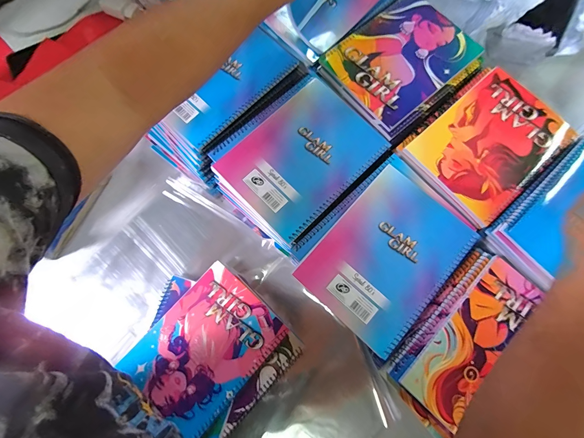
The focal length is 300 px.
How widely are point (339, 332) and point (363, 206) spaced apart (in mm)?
369

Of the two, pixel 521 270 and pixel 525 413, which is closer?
pixel 525 413

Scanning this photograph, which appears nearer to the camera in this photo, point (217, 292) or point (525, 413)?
point (525, 413)

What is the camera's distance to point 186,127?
41.0 cm

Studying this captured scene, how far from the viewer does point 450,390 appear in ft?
1.092

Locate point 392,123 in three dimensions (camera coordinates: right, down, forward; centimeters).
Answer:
(13.9, -13.2, 40.8)

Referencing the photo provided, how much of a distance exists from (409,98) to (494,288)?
27.3 cm

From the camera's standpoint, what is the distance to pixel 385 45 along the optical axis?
43.2cm

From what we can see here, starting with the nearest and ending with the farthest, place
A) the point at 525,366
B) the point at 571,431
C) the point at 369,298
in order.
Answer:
the point at 571,431
the point at 525,366
the point at 369,298

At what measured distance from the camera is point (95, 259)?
18.29 inches

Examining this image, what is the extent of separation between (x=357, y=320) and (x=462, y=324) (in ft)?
0.404

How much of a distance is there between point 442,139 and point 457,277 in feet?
0.610

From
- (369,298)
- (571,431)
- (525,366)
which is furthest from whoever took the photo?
(369,298)

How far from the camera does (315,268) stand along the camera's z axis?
36.2 cm

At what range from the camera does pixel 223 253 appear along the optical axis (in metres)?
0.472

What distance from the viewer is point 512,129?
41.0cm

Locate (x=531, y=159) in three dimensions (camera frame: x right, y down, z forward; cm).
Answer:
(32.5, -8.1, 40.1)

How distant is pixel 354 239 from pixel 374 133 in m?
0.156

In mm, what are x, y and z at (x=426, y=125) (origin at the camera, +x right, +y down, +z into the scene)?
(190, -133, 417)

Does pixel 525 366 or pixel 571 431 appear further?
pixel 525 366

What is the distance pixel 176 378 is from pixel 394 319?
297 mm

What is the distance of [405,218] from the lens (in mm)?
381

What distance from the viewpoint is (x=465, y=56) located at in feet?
1.405
